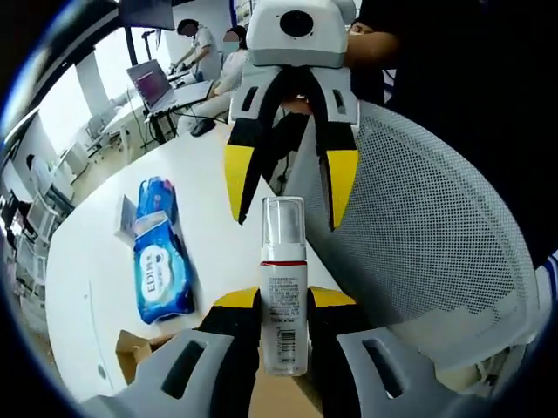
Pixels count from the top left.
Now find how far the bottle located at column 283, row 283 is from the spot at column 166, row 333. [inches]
I get 11.4 inches.
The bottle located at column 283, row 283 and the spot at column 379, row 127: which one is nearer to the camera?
It looks like the bottle located at column 283, row 283 is nearer.
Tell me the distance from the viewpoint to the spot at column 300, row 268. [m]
Approximately 0.101 metres.
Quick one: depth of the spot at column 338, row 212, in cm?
10.3 centimetres from the camera.
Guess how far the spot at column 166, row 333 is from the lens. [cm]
I'd say 20.9 centimetres.
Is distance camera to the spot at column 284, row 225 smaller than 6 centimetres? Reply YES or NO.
NO.
